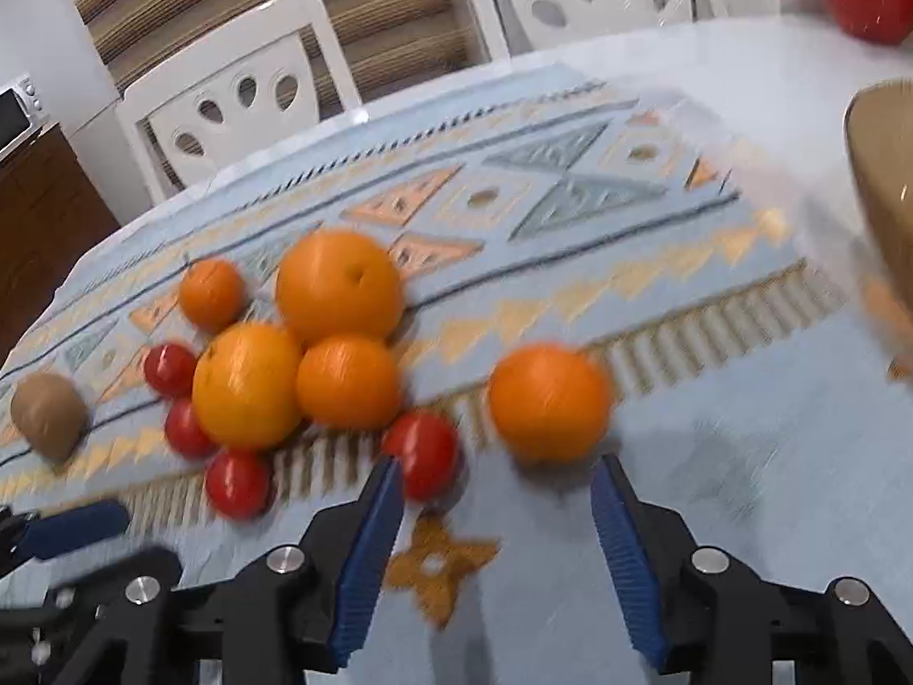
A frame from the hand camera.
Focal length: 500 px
(1) Does the mandarin have a width above 2.4 cm? (yes/no)
Solution: yes
(2) The tomato near <423, 454> needs to end up where the mandarin near <547, 401> is; how far left/right, up/down and forward/back should it go by the camera's axes? Give it in cm.
Solution: 3.9 cm to the right, 1.9 cm up, 1.3 cm back
